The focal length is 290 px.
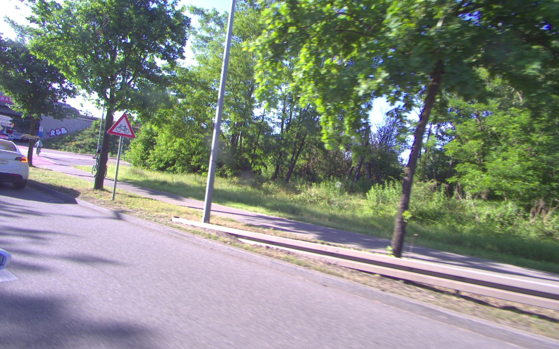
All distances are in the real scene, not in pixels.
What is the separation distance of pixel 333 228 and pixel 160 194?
27.5ft

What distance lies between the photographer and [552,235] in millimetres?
10790

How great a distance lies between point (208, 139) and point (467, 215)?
17.1m

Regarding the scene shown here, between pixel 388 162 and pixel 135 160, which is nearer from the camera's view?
pixel 388 162

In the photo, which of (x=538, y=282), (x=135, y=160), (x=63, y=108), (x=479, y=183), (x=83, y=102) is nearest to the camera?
(x=538, y=282)

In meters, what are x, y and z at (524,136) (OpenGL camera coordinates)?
(9.31, 1.68, -10.98)

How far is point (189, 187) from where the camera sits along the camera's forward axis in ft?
52.2

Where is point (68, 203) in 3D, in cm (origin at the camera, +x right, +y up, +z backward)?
(-680, -64, -920)

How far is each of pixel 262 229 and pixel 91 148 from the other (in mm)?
53999

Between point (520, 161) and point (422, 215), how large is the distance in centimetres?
406

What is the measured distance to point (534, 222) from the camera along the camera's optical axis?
11325mm

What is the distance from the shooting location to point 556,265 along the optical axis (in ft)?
23.6

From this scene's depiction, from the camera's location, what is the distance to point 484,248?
8.50 m

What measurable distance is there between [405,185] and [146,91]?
9.96 metres

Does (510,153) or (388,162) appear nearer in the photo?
(510,153)

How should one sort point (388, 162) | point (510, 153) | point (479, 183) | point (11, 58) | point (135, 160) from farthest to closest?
point (135, 160) → point (388, 162) → point (11, 58) → point (479, 183) → point (510, 153)

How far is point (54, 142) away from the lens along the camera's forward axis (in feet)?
171

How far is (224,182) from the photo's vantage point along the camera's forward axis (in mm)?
20813

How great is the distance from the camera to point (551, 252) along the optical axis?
304 inches

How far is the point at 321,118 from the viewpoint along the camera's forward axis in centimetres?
660

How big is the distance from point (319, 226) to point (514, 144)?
10.7m

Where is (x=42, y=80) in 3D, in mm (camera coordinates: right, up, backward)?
(-12513, 5178, -15096)

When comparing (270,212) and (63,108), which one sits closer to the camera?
(270,212)
